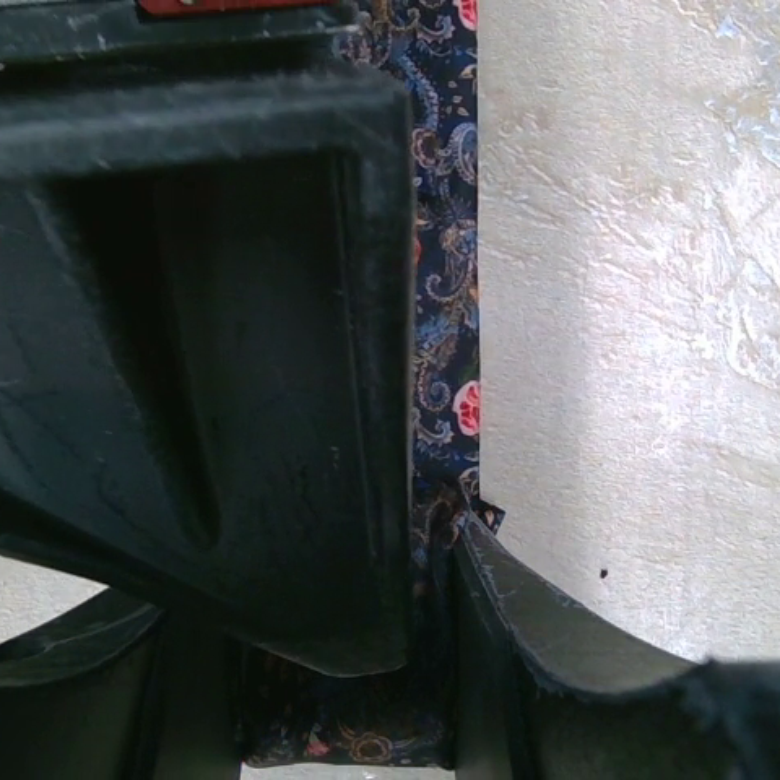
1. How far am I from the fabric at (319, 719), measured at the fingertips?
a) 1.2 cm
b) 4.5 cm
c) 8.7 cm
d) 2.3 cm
b)
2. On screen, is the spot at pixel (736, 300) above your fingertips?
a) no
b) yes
b)
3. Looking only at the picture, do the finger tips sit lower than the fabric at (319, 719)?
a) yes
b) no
b)
